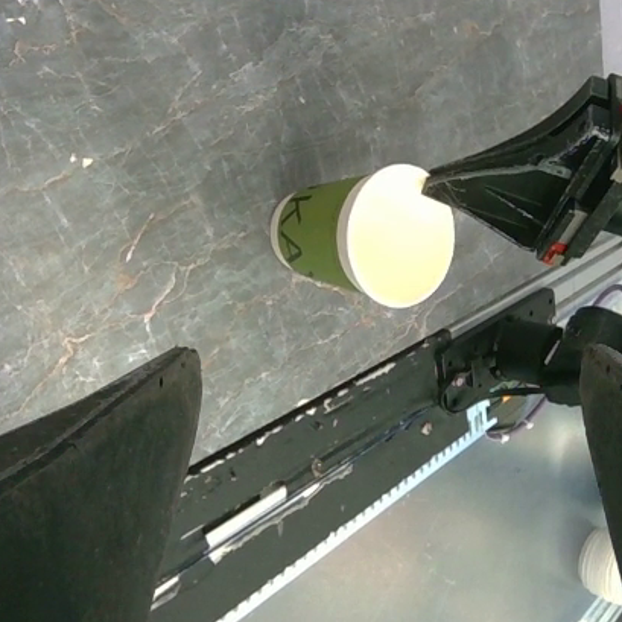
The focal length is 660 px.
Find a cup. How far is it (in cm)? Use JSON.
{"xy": [359, 231], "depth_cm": 38.5}
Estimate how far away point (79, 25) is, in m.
0.36
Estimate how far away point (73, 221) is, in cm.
37.3
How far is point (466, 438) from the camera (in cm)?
66.1
